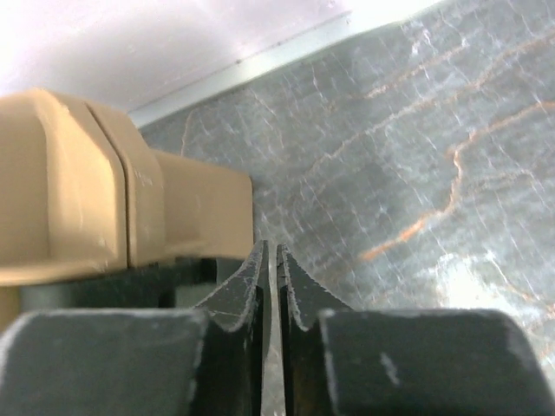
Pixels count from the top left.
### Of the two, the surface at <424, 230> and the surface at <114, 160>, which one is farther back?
the surface at <424, 230>

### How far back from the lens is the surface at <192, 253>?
16.7 centimetres

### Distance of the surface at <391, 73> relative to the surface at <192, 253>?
20.2 centimetres

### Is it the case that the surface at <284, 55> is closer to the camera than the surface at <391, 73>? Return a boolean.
false

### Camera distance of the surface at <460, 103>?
24.0 centimetres

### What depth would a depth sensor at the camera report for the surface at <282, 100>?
29.3 centimetres

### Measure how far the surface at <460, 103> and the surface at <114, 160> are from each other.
23.0 centimetres

